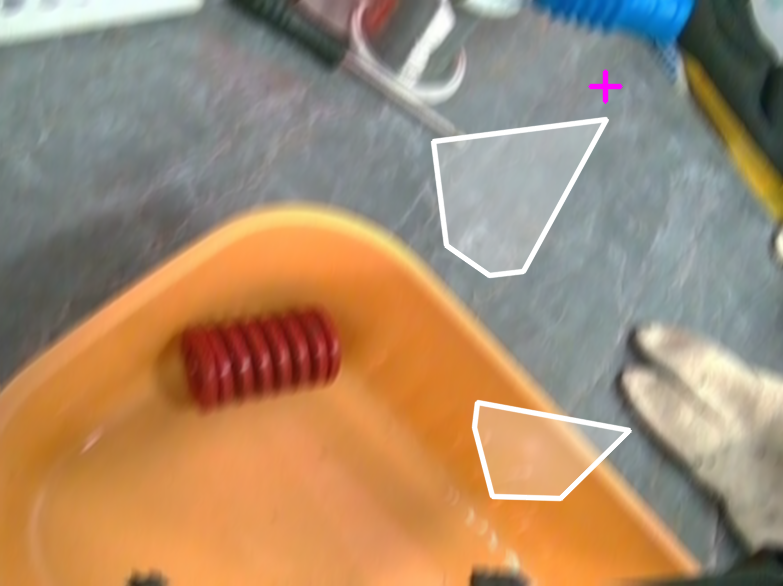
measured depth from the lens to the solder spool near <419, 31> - 13 in
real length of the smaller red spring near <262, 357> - 2 in
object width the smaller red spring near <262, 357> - 1 in
